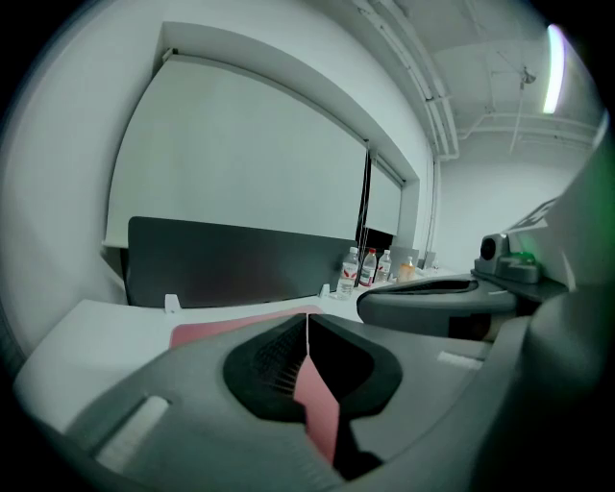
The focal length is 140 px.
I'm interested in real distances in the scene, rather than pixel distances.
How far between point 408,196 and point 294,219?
4.677ft

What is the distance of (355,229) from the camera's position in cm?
94.8

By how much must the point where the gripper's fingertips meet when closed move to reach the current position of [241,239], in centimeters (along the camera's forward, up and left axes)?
(26.6, 6.3, 18.5)

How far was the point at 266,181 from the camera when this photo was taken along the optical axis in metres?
0.565

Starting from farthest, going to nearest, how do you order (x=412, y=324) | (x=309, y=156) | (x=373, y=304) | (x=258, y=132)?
(x=309, y=156) → (x=258, y=132) → (x=373, y=304) → (x=412, y=324)

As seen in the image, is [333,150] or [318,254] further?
[333,150]

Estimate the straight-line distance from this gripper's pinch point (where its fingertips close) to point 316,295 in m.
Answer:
0.510

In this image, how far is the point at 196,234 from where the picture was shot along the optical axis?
309mm

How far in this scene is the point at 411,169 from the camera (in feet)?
3.674

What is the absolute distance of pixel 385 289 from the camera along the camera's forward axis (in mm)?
95

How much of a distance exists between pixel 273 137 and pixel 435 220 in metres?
2.661

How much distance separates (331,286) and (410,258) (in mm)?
644

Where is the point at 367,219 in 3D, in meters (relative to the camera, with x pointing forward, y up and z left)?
(1.076, 0.185, -0.476)

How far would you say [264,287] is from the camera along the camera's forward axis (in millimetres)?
444

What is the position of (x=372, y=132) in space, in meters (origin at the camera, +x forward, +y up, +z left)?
(0.786, 0.749, -0.442)

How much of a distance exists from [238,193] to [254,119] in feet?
1.071

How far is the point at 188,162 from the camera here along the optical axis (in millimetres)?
387

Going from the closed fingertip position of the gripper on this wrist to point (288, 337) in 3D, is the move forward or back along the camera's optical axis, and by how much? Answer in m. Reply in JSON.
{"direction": "back", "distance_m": 0.031}

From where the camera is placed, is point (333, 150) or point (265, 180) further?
point (333, 150)

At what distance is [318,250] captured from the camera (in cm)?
53.0

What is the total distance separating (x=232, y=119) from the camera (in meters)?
0.427

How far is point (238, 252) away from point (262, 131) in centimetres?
51.1

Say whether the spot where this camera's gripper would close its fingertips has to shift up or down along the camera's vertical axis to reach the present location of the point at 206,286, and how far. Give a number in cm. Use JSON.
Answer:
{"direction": "down", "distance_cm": 6.7}

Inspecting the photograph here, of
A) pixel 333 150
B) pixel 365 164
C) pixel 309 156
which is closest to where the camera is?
pixel 309 156

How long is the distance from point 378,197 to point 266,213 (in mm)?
975

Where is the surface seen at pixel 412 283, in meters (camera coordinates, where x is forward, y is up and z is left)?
(0.089, -0.030, -0.077)

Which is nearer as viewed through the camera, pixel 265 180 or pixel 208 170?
pixel 208 170
